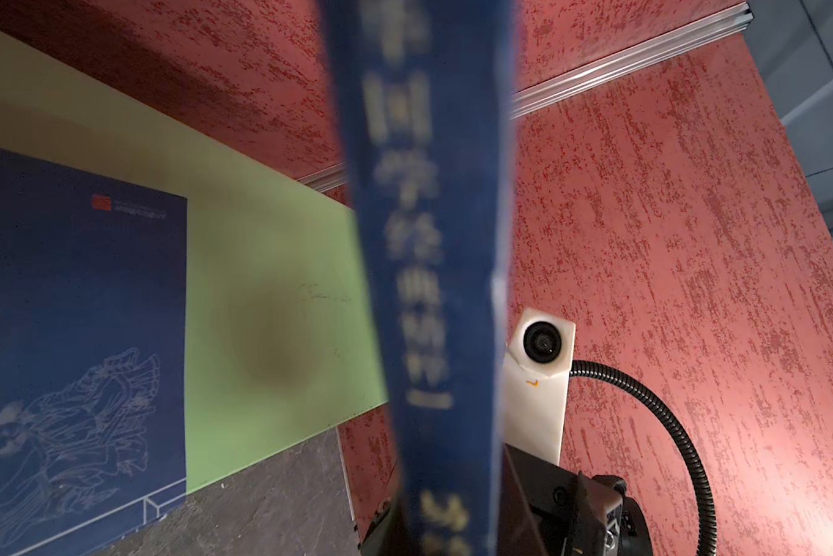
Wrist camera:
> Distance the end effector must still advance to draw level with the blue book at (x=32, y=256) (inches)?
Estimated 2.4in.
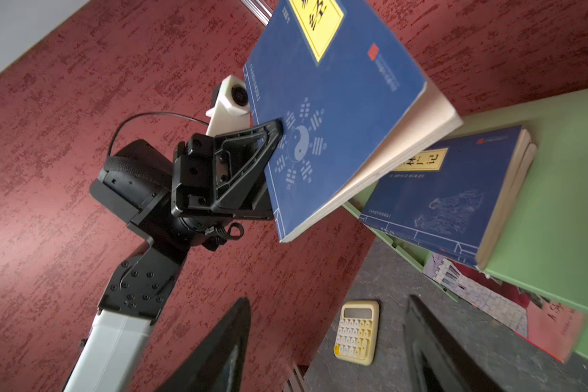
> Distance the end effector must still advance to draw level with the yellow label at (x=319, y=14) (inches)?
Estimated 4.9in.
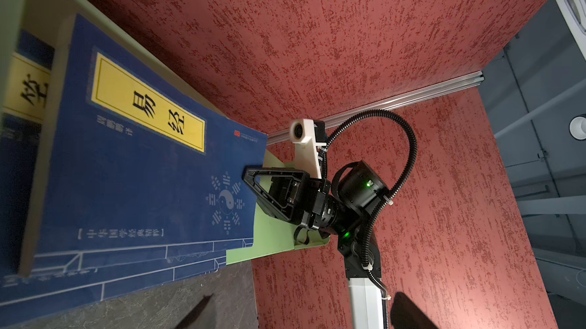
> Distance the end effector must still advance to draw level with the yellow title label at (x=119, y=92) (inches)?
Estimated 3.3in.
